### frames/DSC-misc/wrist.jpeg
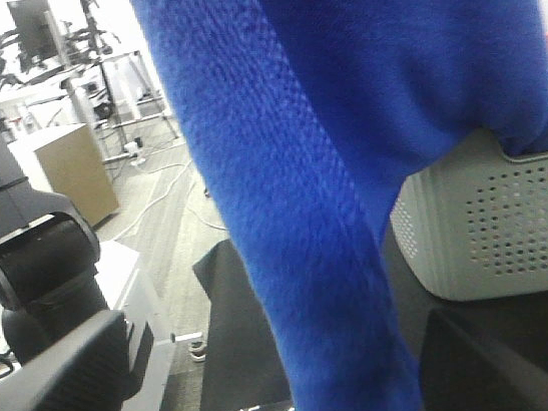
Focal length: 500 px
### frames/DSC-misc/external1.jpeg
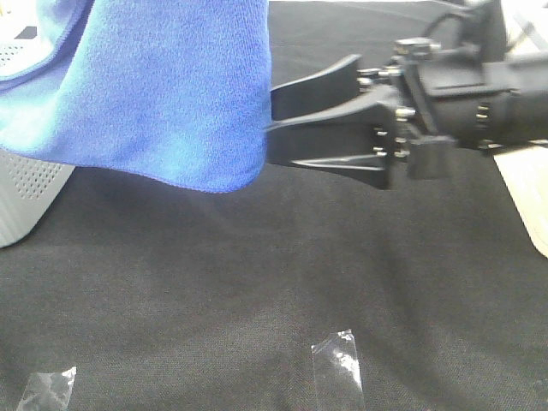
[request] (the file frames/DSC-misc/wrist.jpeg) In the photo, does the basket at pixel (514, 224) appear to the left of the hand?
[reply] no
